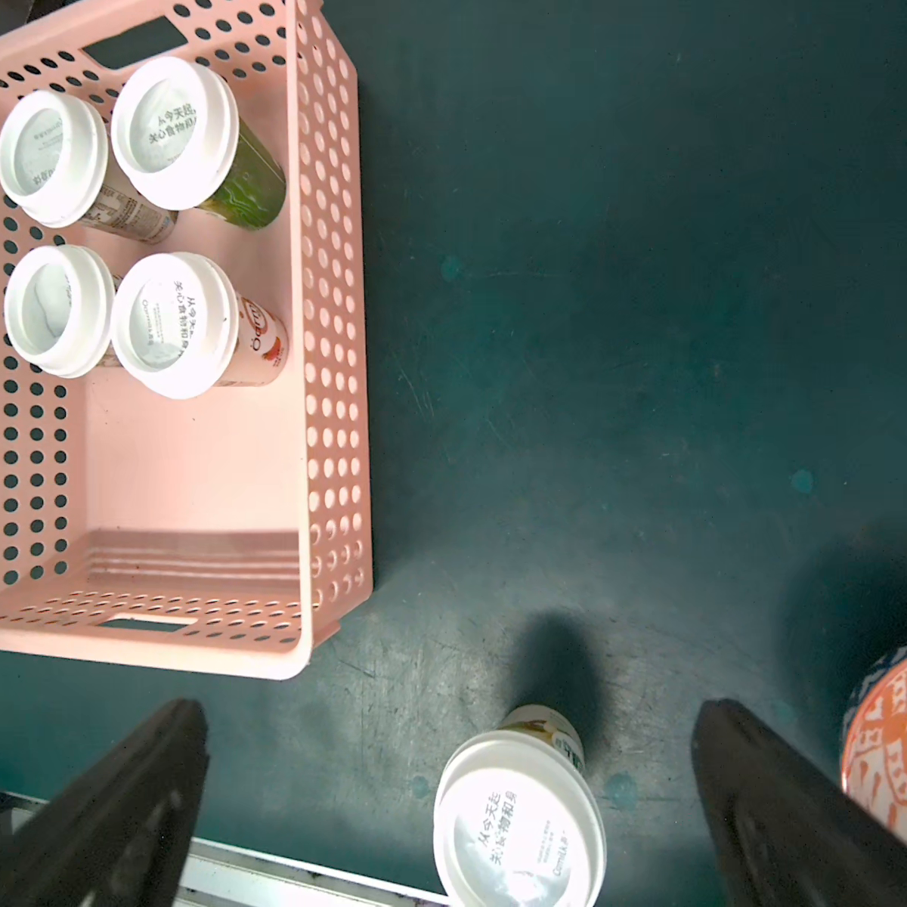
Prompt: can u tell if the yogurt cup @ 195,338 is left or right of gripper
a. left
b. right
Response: a

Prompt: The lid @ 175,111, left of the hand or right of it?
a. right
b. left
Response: b

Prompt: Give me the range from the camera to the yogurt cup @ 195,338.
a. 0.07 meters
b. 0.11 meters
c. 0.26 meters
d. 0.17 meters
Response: c

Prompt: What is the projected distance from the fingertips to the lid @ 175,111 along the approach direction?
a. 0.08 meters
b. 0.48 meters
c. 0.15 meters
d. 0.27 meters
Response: d

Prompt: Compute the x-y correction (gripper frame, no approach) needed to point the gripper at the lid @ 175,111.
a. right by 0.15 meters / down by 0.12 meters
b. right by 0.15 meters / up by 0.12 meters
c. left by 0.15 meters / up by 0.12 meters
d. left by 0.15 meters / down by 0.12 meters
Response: c

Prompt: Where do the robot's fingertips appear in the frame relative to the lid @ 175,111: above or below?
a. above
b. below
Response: b

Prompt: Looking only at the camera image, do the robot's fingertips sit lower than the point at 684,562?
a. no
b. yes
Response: b

